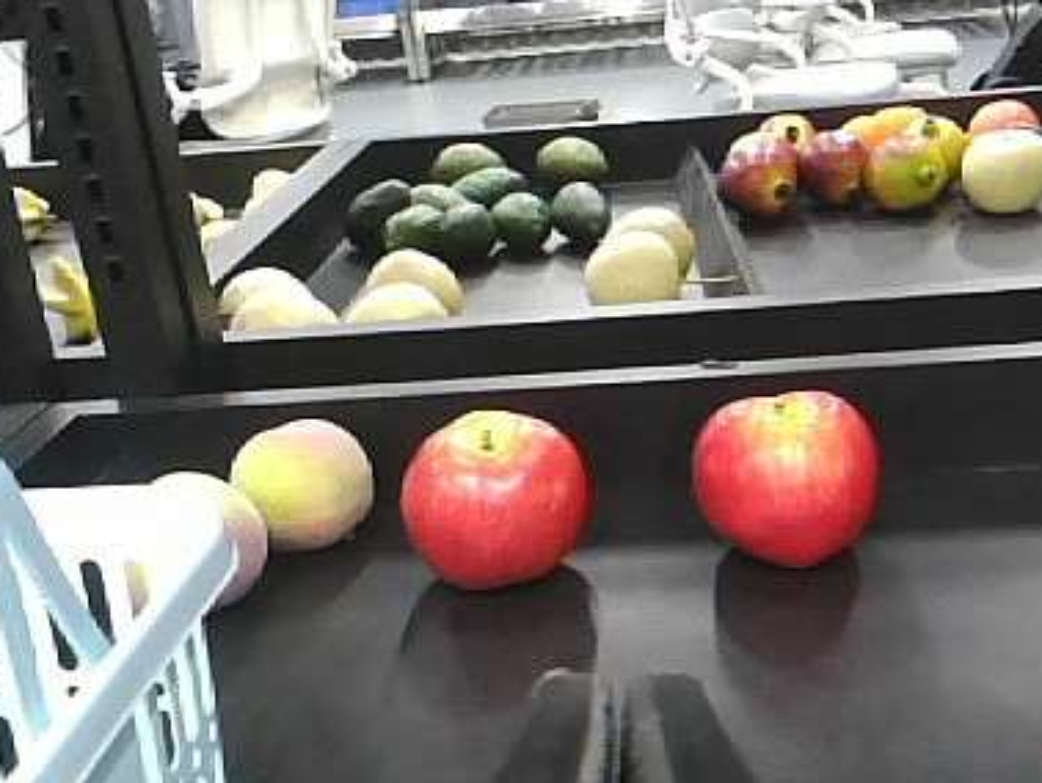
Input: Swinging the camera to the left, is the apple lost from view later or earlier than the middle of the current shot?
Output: Earlier
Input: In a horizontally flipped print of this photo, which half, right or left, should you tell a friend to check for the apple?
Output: Left
